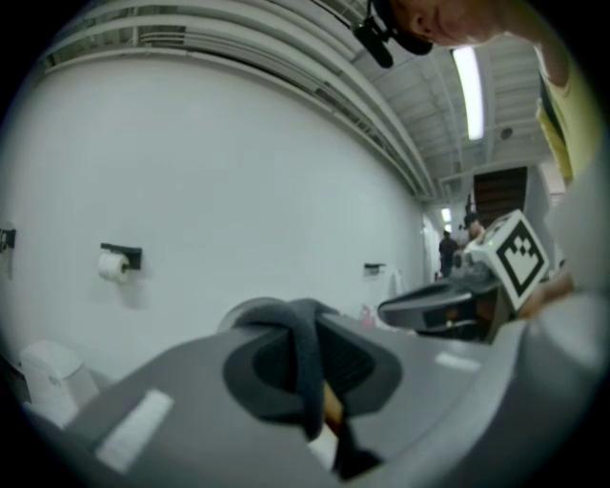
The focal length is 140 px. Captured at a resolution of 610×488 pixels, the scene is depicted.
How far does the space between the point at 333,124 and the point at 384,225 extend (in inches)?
49.54

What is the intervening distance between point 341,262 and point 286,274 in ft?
1.588

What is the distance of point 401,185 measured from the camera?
2.189 m

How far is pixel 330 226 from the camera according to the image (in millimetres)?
1050

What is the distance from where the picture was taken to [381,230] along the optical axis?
154.0 cm

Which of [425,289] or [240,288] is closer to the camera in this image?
[425,289]

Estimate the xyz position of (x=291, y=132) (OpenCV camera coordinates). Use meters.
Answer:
(-0.104, -0.819, 0.893)

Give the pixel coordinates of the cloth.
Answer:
(303, 367)

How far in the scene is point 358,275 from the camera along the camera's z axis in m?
1.228

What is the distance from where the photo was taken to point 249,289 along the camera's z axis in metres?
0.694

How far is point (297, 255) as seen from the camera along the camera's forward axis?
874mm

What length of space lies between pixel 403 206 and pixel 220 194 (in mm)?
2585

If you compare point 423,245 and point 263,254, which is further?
point 423,245

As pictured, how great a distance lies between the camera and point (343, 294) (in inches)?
43.31

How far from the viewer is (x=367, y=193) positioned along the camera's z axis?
140.4cm

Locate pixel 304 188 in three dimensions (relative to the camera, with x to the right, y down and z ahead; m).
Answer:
(-0.006, -0.384, 0.932)

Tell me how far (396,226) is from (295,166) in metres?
1.645

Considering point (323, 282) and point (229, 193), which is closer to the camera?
point (229, 193)
